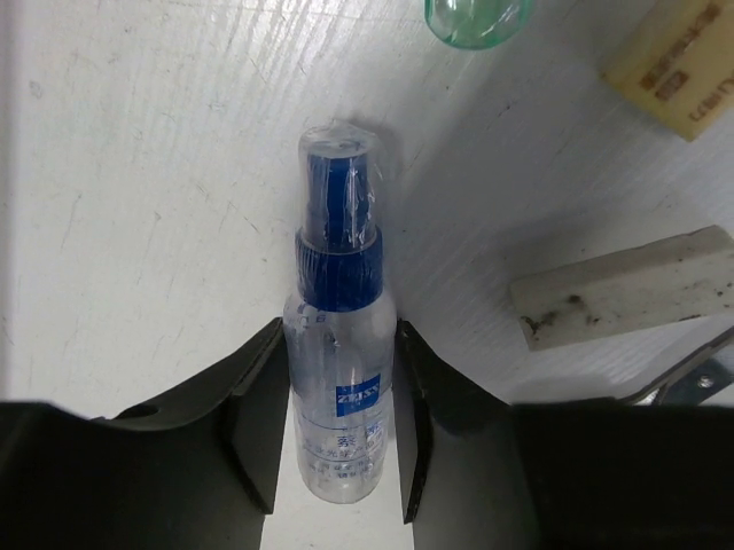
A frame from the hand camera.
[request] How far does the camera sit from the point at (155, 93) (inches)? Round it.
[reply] approx. 4 in
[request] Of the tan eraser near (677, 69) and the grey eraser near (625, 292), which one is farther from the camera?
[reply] the grey eraser
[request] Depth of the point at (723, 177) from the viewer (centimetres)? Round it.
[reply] approx. 11 cm
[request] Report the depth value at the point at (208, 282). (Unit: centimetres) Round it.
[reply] approx. 15 cm
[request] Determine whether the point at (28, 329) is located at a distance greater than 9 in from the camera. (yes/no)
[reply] no
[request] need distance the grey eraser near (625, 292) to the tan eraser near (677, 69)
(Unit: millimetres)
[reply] approx. 55 mm
